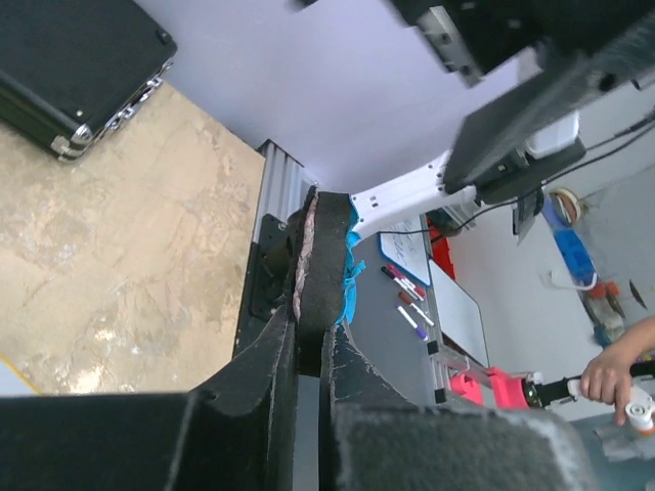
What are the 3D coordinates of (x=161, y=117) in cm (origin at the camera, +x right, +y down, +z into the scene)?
(-26.9, -20.5, 61.6)

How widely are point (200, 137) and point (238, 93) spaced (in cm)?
12.6

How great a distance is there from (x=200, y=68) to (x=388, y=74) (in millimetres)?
329

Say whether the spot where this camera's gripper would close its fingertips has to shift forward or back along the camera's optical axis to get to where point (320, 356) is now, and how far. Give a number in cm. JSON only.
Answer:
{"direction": "back", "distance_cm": 5.4}

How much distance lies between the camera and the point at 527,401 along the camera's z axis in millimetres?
1009

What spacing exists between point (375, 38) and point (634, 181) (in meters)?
2.66

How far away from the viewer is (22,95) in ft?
1.33

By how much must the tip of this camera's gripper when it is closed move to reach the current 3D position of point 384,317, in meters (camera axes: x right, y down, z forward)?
(0.113, 0.120, 0.689)

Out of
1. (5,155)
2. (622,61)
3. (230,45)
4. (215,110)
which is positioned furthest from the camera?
(215,110)

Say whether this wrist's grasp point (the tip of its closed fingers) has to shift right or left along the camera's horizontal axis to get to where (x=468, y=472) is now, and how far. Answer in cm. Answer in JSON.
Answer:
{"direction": "right", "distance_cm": 1.8}

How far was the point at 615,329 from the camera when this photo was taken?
2188 mm

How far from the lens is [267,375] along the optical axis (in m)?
0.08

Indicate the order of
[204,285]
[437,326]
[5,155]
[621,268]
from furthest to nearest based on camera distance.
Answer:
[621,268]
[437,326]
[204,285]
[5,155]

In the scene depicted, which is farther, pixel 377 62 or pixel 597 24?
pixel 377 62

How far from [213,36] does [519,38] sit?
58.4 centimetres

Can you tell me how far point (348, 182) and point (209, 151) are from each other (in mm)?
331

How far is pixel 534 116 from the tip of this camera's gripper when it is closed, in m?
0.12

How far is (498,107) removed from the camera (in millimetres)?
185

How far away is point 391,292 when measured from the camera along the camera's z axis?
91.1cm

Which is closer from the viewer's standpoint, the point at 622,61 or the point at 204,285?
the point at 622,61

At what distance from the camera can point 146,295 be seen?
47.2 cm

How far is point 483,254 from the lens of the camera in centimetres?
283.0

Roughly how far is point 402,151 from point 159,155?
47.3 cm

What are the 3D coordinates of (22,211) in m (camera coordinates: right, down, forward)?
(-0.323, -0.039, 0.408)

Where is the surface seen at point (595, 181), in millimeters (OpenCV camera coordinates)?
(1755, -452, 2655)

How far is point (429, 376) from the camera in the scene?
0.88m

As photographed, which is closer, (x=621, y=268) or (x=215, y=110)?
(x=215, y=110)
